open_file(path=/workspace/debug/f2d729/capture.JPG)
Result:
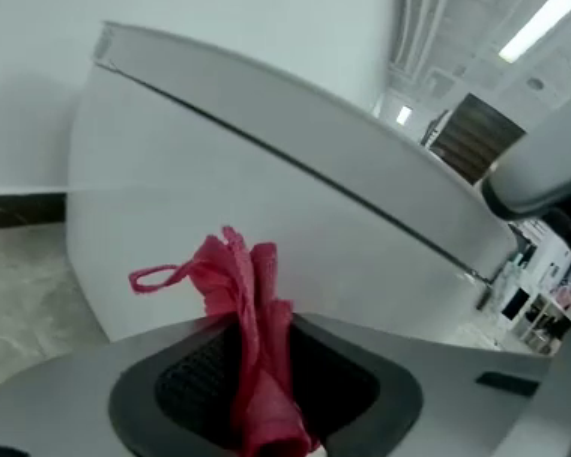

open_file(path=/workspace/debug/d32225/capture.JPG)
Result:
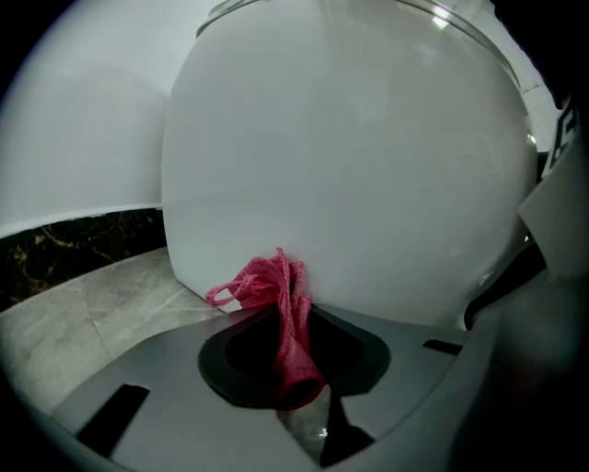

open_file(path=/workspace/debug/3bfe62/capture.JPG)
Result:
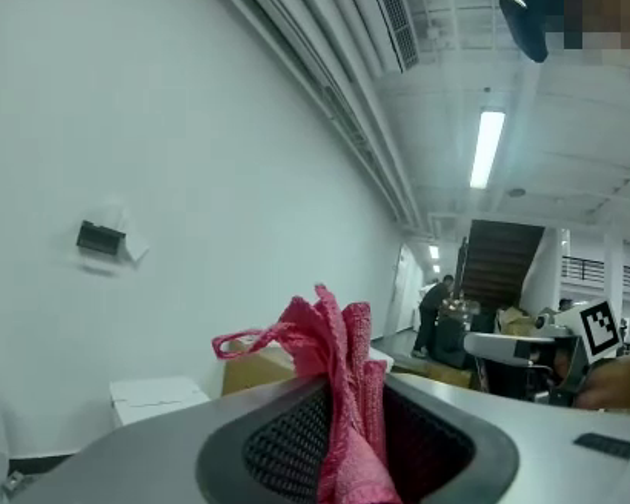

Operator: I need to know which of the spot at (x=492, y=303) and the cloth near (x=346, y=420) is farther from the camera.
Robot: The spot at (x=492, y=303) sits farther back.
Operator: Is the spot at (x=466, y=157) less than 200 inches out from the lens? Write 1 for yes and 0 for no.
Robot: 1
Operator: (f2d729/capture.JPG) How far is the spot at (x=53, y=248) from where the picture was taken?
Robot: About 15.5 inches.
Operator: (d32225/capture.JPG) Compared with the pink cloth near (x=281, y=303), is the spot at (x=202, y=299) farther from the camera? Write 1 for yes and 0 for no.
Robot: 1
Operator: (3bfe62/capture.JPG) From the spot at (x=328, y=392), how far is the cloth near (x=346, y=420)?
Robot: Around 0.5 inches.
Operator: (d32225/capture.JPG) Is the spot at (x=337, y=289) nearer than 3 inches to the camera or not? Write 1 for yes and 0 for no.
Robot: 0
